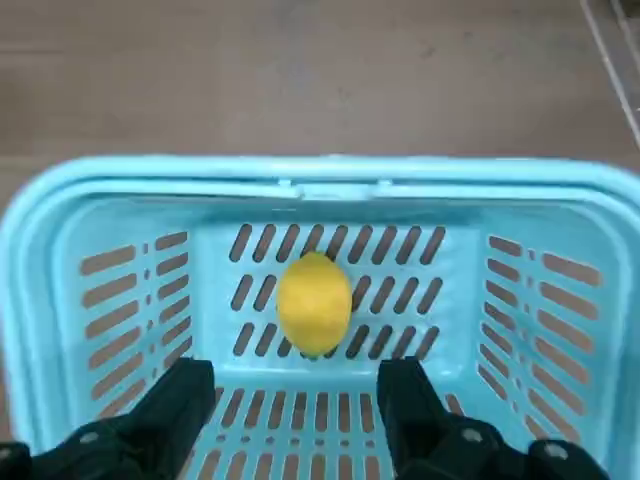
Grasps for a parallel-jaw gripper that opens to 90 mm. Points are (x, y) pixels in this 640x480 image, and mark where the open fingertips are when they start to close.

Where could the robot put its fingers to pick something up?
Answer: [[284, 260], [351, 334]]

